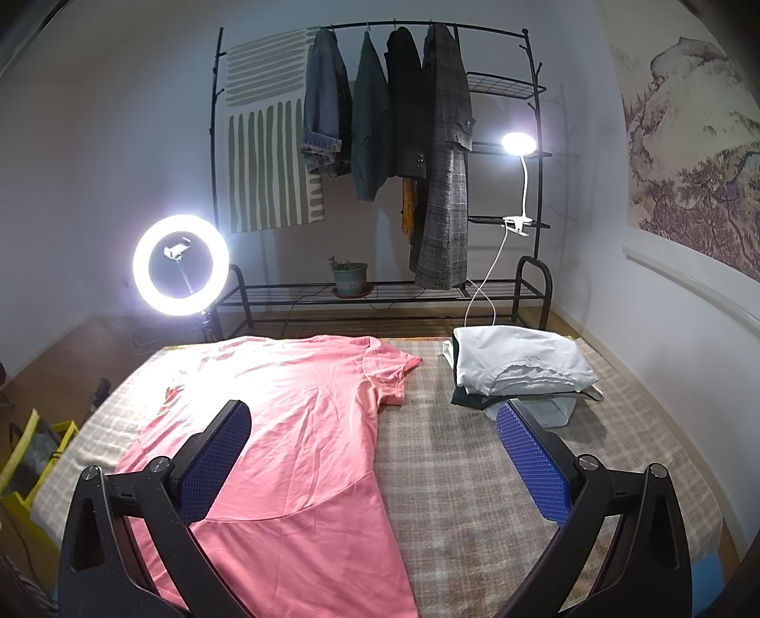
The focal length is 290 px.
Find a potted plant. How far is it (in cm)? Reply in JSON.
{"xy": [349, 275], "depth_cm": 116.3}
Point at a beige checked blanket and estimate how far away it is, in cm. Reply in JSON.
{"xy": [470, 531], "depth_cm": 24.7}
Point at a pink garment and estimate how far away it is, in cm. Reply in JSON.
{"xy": [297, 533], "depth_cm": 25.1}
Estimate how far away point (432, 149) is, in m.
0.80
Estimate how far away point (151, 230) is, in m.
0.52
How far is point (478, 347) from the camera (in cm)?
49.5
